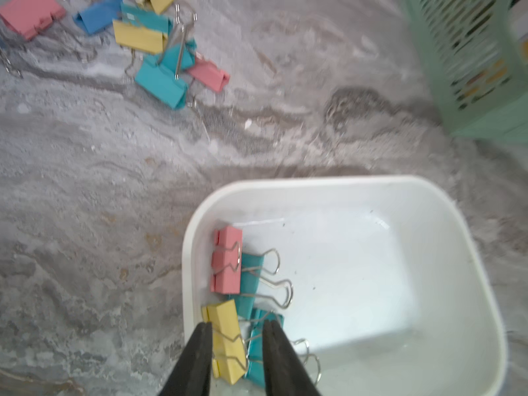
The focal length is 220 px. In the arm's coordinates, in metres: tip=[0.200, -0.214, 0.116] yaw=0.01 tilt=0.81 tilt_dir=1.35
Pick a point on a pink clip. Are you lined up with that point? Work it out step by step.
Pink clip: at (227, 261)
Going straight down, the gripper lands at: (215, 307)
Gap right in the image ≈ 0.009 m
Gap up in the image ≈ 0.031 m
Image right, in the arm's axes = (cos(yaw), sin(yaw)) = (cos(0.01), sin(0.01)) = (1.000, 0.010)
Image up, in the arm's axes = (-sin(yaw), cos(yaw)) = (-0.010, 1.000)
Move = gap right * image right + gap up * image up = 0.009 * (1.000, 0.010) + 0.031 * (-0.010, 1.000) = (0.009, 0.031) m
Target = tip + move = (0.200, -0.214) + (0.009, 0.031) = (0.209, -0.183) m
Distance to move = sqrt(0.009^2 + 0.031^2) = 0.032 m
Lined up (within 0.02 m)? 0.032 >= 0.02, so no
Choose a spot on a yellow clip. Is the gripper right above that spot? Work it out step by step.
Yellow clip: at (225, 342)
Going straight down, the gripper lands at: (215, 307)
Gap right in the image ≈ 0.009 m
Gap up in the image ≈ -0.022 m
Image right, in the arm's axes = (cos(yaw), sin(yaw)) = (cos(0.01), sin(0.01)) = (1.000, 0.010)
Image up, in the arm's axes = (-sin(yaw), cos(yaw)) = (-0.010, 1.000)
Move = gap right * image right + gap up * image up = 0.009 * (1.000, 0.010) + (-0.022) * (-0.010, 1.000) = (0.009, -0.022) m
Target = tip + move = (0.200, -0.214) + (0.009, -0.022) = (0.209, -0.236) m
Distance to move = sqrt(0.009^2 + (-0.022)^2) = 0.024 m
Lined up (within 0.02 m)? 0.024 >= 0.02, so no
